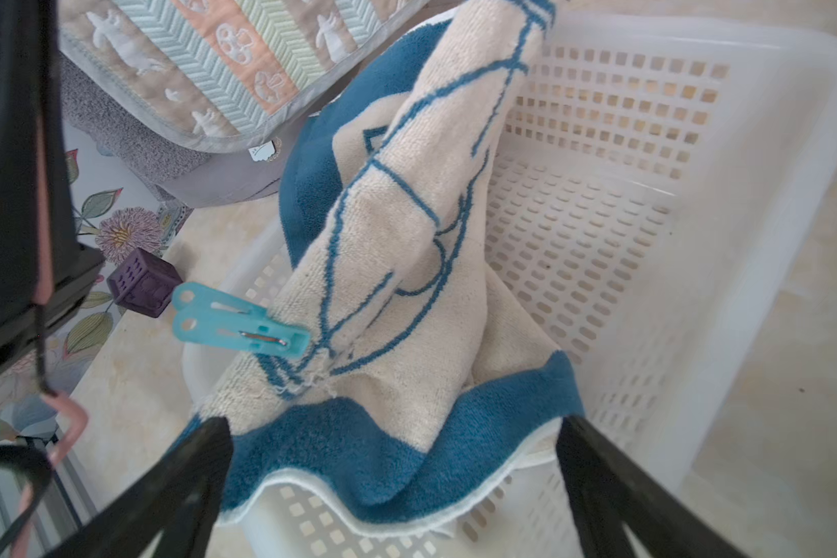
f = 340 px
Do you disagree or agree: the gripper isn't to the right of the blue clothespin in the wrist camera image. Disagree
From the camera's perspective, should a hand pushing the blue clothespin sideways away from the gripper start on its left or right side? Right
